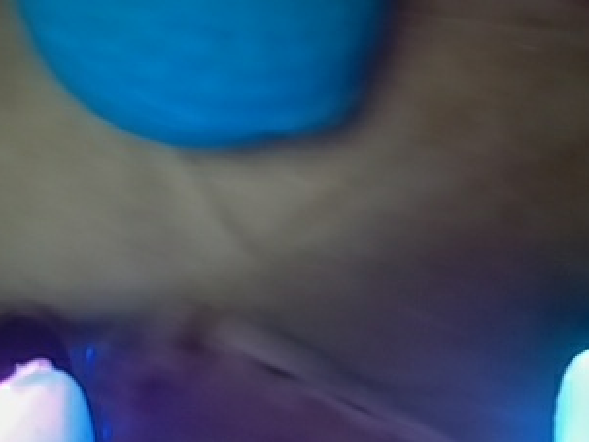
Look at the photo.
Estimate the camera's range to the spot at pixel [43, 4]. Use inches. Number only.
2.4

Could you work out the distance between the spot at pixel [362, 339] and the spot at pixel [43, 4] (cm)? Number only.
5.1

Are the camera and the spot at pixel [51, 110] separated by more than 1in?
Yes

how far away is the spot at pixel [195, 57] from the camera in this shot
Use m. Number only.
0.061

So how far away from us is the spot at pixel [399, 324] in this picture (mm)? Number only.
78

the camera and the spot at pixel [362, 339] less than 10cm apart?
Yes

